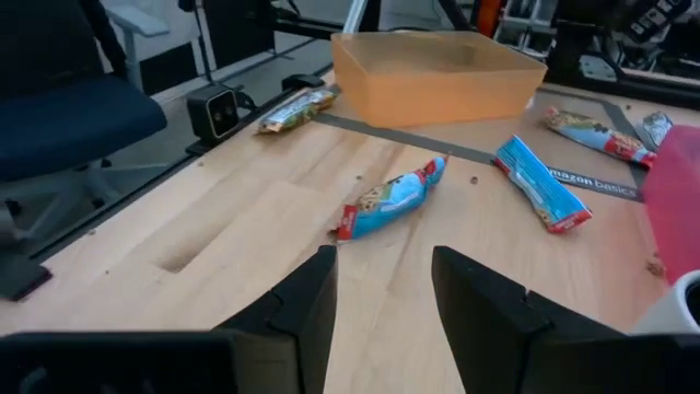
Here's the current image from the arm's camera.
<question>Compared with the blue bar seen at <540, 183>, which side is the multicolour bar seen at <391, 197> on in the image, left or right?</question>
<answer>Left</answer>
<question>Does a forward move of 0.5 m take the gripper's fingertips past the blue bar seen at <540, 183>?</question>
<answer>Yes</answer>
